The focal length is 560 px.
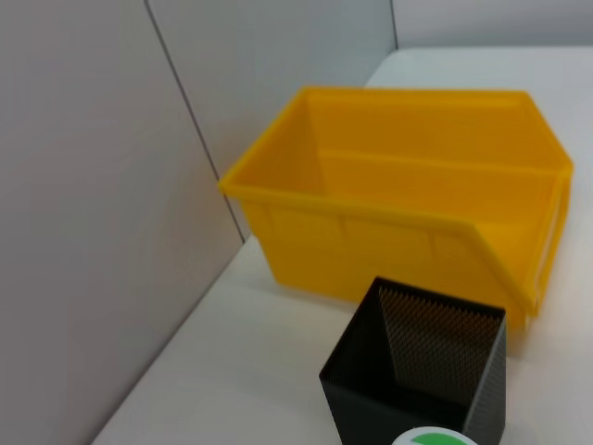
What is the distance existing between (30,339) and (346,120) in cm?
29.4

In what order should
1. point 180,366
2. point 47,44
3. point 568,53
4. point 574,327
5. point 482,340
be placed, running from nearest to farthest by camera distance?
point 482,340 < point 47,44 < point 574,327 < point 180,366 < point 568,53

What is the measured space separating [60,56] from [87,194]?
91mm

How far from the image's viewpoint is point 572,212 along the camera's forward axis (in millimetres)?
476

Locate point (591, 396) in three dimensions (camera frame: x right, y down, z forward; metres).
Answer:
(0.188, 0.107, 0.356)

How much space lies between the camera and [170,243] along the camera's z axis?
1.525 feet

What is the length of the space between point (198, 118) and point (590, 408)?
1.150ft

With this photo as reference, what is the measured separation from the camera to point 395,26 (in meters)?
0.785

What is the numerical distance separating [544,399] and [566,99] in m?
0.360

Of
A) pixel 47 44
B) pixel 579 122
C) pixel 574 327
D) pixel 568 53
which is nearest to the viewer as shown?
pixel 47 44

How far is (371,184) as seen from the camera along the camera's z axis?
51.2cm

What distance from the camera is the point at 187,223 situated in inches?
18.80

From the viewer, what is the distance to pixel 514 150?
431mm

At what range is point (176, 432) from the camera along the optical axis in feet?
1.346

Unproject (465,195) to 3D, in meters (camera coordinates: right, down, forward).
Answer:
(0.146, -0.025, 0.471)

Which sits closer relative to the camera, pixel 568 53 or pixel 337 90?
pixel 337 90

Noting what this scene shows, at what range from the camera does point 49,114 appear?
0.355 meters

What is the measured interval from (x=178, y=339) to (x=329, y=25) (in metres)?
0.379

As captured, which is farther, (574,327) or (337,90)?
(337,90)

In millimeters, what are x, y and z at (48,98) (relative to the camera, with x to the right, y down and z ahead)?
(-150, -79, 353)

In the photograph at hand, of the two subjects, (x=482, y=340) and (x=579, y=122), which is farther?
(x=579, y=122)

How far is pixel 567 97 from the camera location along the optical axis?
1.966 ft

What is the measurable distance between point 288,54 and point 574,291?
0.339 m
